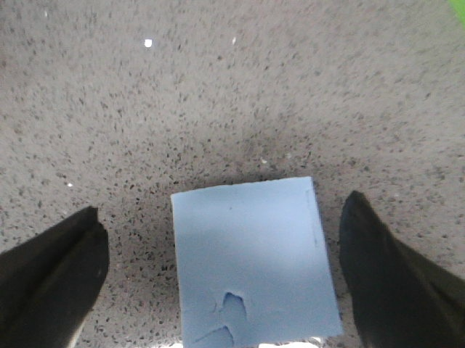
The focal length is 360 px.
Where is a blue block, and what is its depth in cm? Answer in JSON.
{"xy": [256, 284], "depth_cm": 13.7}
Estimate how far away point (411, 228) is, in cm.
20.2
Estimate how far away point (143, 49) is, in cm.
23.7
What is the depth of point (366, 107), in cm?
22.4
